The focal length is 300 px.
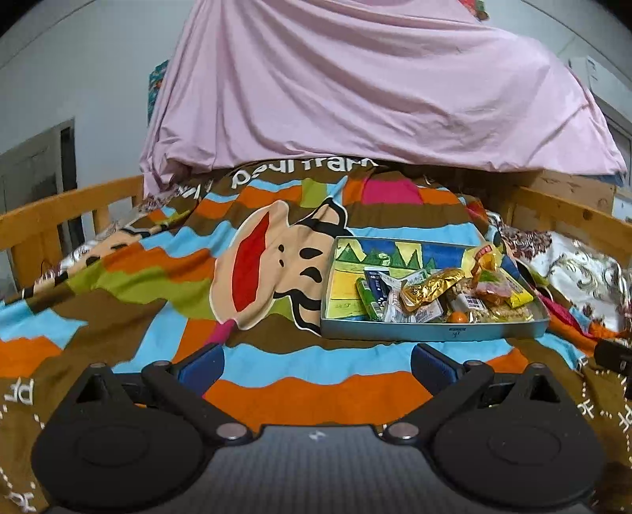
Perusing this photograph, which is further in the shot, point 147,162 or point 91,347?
point 147,162

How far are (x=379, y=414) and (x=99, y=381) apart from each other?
245 mm

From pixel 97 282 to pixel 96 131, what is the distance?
113.0 centimetres

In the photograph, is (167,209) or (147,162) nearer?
(167,209)

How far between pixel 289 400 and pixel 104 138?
1363mm

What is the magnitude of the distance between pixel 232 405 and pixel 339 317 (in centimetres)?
21.4

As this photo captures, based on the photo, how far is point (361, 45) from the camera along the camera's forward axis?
2.168ft

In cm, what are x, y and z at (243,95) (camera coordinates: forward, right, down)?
(77.5, -23.4, -56.4)

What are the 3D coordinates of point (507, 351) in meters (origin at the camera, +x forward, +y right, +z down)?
(0.318, 0.250, 0.100)

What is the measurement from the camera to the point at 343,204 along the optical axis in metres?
0.63

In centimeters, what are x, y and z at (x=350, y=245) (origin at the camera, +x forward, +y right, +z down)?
(57.1, 6.4, -5.7)

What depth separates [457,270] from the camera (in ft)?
1.42

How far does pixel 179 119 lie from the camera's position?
733mm

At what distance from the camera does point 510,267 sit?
1.536 ft

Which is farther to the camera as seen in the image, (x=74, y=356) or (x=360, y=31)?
(x=360, y=31)

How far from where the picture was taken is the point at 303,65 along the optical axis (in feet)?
2.37

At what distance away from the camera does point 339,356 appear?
0.34m

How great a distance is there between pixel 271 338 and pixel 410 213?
1.429 ft

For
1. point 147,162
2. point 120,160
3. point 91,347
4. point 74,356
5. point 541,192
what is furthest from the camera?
point 120,160

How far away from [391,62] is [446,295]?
2.203ft

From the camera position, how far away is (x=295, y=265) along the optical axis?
0.51 m

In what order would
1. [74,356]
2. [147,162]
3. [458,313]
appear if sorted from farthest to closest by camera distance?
[147,162]
[458,313]
[74,356]

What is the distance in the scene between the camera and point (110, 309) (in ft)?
0.93
